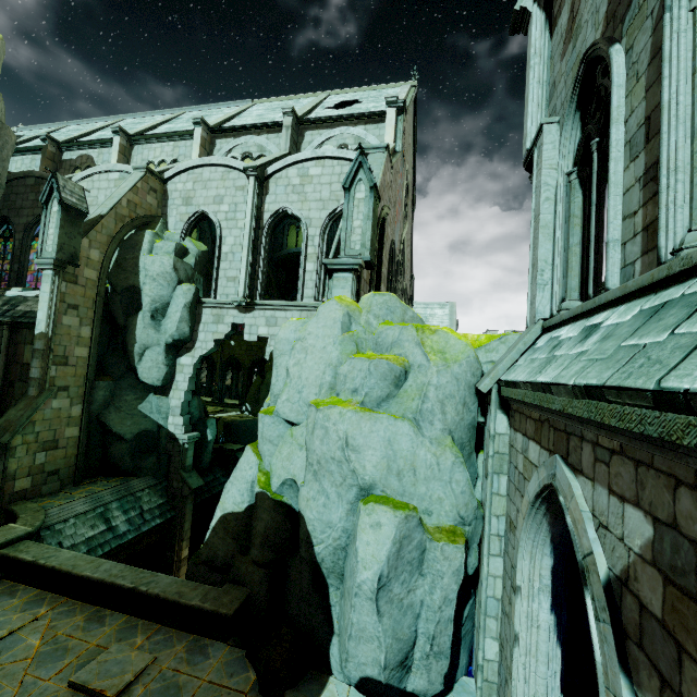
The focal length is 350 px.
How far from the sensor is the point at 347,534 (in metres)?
7.03

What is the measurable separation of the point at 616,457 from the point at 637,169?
11.9 ft

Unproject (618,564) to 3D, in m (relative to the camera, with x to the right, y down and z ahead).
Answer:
(2.21, 1.77, 2.85)

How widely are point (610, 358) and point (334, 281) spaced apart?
26.4ft

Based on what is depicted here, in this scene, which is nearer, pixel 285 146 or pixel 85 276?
pixel 85 276

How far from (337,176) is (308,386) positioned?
36.6ft

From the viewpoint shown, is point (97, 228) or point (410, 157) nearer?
point (97, 228)

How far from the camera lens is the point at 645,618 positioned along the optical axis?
8.11 ft

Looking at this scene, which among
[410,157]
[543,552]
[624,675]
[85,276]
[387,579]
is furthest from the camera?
[410,157]

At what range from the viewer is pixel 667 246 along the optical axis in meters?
3.47

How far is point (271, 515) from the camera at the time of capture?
8859 millimetres

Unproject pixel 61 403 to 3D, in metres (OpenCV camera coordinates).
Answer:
(-11.37, 2.18, 13.81)

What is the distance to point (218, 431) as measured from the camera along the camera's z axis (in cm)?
2609

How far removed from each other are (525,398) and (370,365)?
10.8ft

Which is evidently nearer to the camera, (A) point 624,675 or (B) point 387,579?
(A) point 624,675

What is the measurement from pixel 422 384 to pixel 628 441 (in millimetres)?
4713

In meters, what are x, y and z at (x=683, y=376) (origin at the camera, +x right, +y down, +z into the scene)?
(1.89, 0.16, 1.97)

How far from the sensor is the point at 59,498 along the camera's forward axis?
43.5 ft

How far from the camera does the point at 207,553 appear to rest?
9.60m

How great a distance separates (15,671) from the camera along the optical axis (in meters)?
6.78

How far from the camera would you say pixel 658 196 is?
11.8ft

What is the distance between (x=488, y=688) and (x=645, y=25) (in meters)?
10.9

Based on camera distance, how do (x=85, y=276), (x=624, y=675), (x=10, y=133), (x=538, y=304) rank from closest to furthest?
(x=624, y=675) → (x=538, y=304) → (x=85, y=276) → (x=10, y=133)
